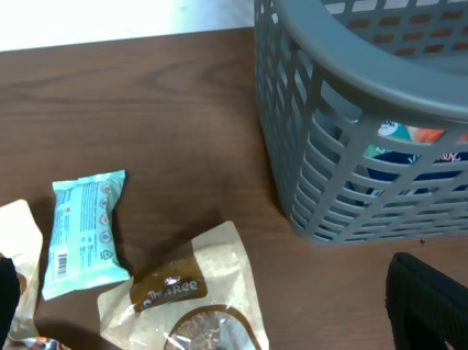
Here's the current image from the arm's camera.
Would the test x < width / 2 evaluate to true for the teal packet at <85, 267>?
Yes
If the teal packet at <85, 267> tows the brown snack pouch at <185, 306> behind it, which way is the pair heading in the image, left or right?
Left
